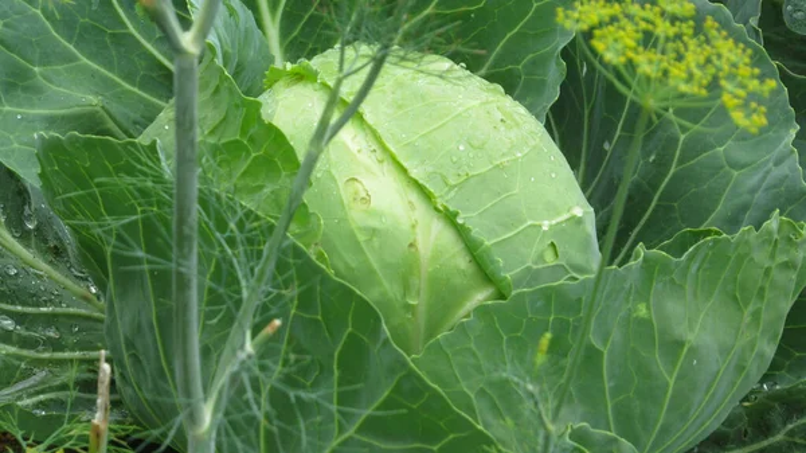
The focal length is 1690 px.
What is the distance between the camera and the green cabbage in centimeters? Just the number.
93.1
What is the distance between the camera and the point at (359, 128) in centimeters? Just the number.
94.3
What is the distance between the camera and the point at (344, 325) in centimeters? Just the number.
80.8
What is the distance between the camera and the point at (366, 389) in centimeters? Just the number.
80.9
What is the distance between the camera and the point at (234, 55) in centimeters? Just the number.
102.0
Give the 3D distance separating the point at (366, 389) and the green cabbage at (433, 190). [centimeters] Just the number.
16.0
Quick check: how far is the point at (344, 325) from the point at (234, 55) in centimeters? Just the number.
27.1
